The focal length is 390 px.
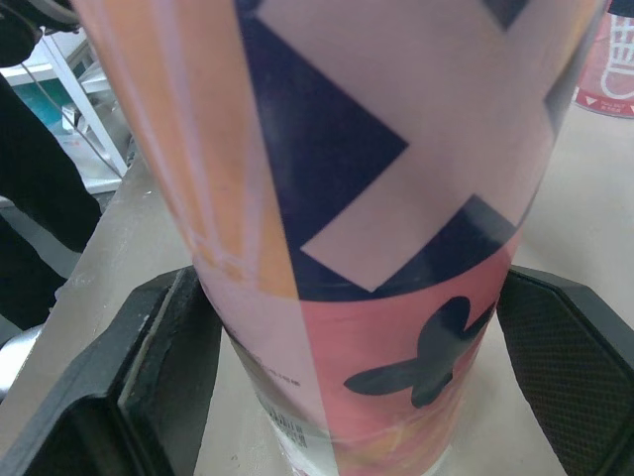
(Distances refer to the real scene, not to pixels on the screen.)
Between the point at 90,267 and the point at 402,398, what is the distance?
17.6 cm

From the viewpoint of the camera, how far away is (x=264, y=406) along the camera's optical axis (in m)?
0.084

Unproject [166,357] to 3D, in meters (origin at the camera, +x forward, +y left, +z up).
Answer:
(0.059, 0.023, -0.018)

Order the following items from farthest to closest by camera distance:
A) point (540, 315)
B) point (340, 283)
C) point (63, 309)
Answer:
point (63, 309), point (540, 315), point (340, 283)

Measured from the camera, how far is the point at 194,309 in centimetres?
7.0

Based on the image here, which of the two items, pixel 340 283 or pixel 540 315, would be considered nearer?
pixel 340 283

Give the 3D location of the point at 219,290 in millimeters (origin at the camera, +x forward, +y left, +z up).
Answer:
(61, 15, -8)

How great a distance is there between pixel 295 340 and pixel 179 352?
0.066 feet

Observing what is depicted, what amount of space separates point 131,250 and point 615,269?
0.698ft

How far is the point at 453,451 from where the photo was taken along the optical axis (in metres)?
0.101

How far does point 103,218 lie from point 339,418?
196mm

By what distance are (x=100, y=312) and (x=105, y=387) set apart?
131mm

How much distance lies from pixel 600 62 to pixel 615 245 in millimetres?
123

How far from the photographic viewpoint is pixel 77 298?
0.576 ft

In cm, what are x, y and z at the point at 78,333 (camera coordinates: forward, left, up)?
(16.1, 9.9, -4.0)

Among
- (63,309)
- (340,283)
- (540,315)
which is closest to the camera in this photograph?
(340,283)

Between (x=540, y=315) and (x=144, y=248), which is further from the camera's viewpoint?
(x=144, y=248)

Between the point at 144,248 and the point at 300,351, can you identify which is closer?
the point at 300,351

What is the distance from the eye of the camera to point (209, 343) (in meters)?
0.077

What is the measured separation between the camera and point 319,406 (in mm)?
67

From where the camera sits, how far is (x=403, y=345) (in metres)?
0.058

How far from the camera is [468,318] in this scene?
6.2 cm

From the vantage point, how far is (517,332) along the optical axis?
0.262 ft
